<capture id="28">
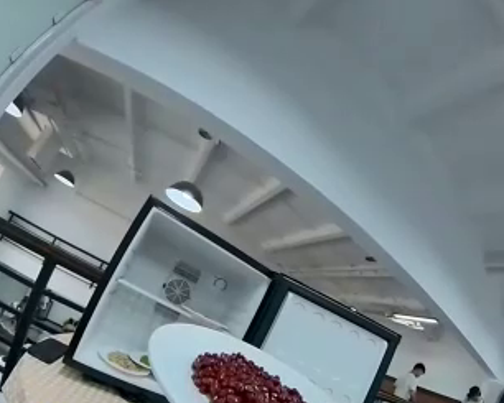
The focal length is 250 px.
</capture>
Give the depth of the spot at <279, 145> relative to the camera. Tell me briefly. Somewhere near 1.81 metres.
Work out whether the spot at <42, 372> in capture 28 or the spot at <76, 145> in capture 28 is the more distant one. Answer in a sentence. The spot at <76, 145> in capture 28 is the farther one.
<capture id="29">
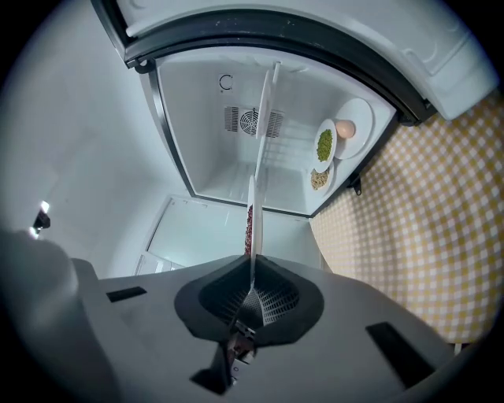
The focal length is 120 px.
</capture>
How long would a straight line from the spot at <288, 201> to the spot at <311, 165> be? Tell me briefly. Estimated: 0.16 metres.
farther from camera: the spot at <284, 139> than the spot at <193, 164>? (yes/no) yes
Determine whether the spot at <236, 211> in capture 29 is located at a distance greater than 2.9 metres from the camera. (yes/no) no
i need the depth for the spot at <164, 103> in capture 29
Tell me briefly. 0.16 metres from the camera.
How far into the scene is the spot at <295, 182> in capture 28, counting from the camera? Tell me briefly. Depth: 1.86 metres.
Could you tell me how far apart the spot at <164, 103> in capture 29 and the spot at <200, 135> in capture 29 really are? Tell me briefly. ~0.15 metres
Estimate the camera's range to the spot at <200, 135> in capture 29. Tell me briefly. Looks like 0.31 metres.
